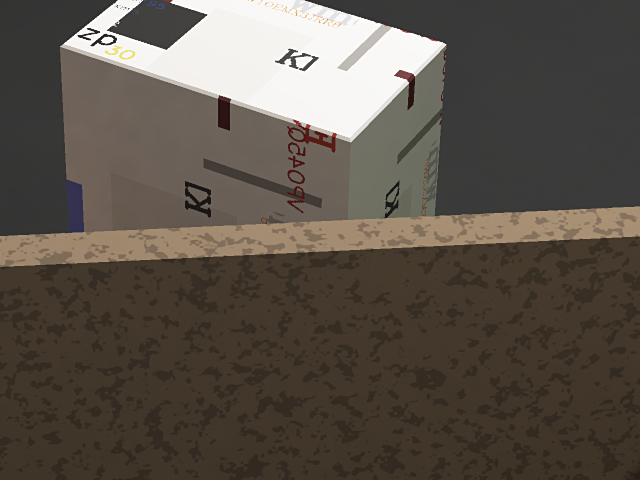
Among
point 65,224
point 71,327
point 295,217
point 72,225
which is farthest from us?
point 65,224

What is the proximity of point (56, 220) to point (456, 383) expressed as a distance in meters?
0.377

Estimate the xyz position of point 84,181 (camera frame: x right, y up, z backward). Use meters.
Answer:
(-0.070, 0.017, -0.670)

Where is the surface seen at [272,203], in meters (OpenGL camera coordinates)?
(-0.013, 0.010, -0.637)

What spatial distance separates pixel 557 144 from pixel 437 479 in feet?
1.320

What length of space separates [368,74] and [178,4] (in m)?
0.066

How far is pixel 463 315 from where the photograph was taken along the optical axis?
51.2 centimetres

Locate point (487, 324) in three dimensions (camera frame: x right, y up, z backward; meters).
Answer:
(0.038, -0.019, -0.515)

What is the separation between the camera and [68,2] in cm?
100.7

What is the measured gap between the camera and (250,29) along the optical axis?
25.78 inches

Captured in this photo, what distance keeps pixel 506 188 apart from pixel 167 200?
27.1cm

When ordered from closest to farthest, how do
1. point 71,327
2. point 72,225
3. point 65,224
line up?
point 71,327
point 72,225
point 65,224

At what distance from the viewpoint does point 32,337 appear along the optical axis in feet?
1.647

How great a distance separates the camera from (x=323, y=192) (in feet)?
2.051

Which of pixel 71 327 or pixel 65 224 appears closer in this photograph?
pixel 71 327

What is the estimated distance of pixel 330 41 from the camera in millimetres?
651

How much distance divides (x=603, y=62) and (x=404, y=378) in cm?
48.1

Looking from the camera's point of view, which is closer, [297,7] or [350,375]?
[350,375]

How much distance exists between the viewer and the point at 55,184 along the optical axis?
0.894m

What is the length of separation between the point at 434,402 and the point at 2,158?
41.7 cm

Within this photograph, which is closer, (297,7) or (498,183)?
(297,7)

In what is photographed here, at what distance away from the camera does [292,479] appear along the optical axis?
1.761 feet

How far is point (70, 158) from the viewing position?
668 mm
